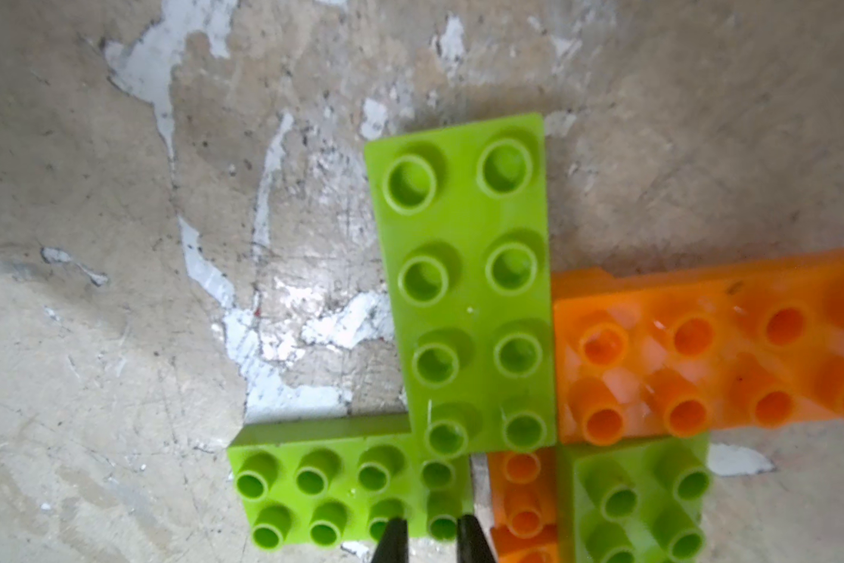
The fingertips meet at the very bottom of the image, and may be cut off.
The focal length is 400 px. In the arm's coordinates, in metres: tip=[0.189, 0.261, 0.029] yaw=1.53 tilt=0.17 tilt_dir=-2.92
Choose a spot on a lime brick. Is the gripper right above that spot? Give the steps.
Lime brick: at (328, 481)
Going straight down, the gripper lands at: (432, 514)
Gap right in the image ≈ -0.026 m
Gap up in the image ≈ 0.008 m
Image right, in the arm's axes = (cos(yaw), sin(yaw)) = (cos(1.53), sin(1.53)) = (0.041, 0.999)
Image up, in the arm's axes = (-sin(yaw), cos(yaw)) = (-0.999, 0.041)
Move = gap right × image right + gap up × image up = -0.026 × (0.041, 0.999) + 0.008 × (-0.999, 0.041) = (-0.009, -0.026) m
New position = tip + move = (0.189, 0.261) + (-0.009, -0.026) = (0.180, 0.235) m
Length of the move = √((-0.009)² + (-0.026)²) = 0.028 m
Lined up (within 0.02 m)? 0.028 ≥ 0.02, so no
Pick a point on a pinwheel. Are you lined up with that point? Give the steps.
Pinwheel: at (478, 277)
Going straight down, the gripper lands at: (432, 514)
Gap right in the image ≈ 0.010 m
Gap up in the image ≈ 0.059 m
Image right, in the arm's axes = (cos(yaw), sin(yaw)) = (cos(1.53), sin(1.53)) = (0.041, 0.999)
Image up, in the arm's axes = (-sin(yaw), cos(yaw)) = (-0.999, 0.041)
Move = gap right × image right + gap up × image up = 0.010 × (0.041, 0.999) + 0.059 × (-0.999, 0.041) = (-0.059, 0.012) m
New position = tip + move = (0.189, 0.261) + (-0.059, 0.012) = (0.130, 0.273) m
Length of the move = √((-0.059)² + 0.012²) = 0.060 m
Lined up (within 0.02 m)? 0.060 ≥ 0.02, so no
